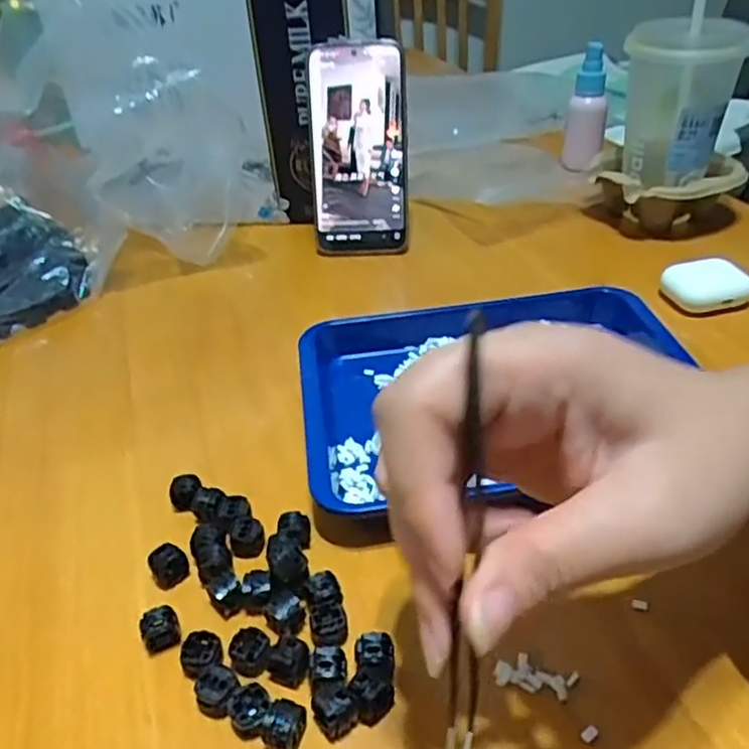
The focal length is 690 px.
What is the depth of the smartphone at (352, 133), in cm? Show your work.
Edges: (356, 41), (362, 253)
Actual span across the view ~ 16.6 cm
Apparent span = sqrt((362 - 356)**2 + (253 - 41)**2) = 212 px
Distance from the camera = focal length * actual span / apparent span = 690 * 16.6 / 212 = 54.0 cm
